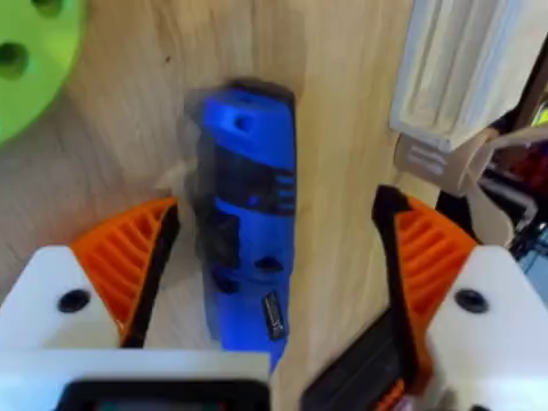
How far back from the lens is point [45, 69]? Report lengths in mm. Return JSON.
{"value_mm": 117}
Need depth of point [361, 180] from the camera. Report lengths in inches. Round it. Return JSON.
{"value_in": 13}
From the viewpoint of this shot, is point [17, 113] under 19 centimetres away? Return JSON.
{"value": true}
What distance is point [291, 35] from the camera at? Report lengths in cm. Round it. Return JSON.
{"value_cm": 21}
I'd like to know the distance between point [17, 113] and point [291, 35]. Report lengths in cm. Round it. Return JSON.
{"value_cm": 14}
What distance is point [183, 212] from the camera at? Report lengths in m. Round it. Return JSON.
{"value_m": 0.21}
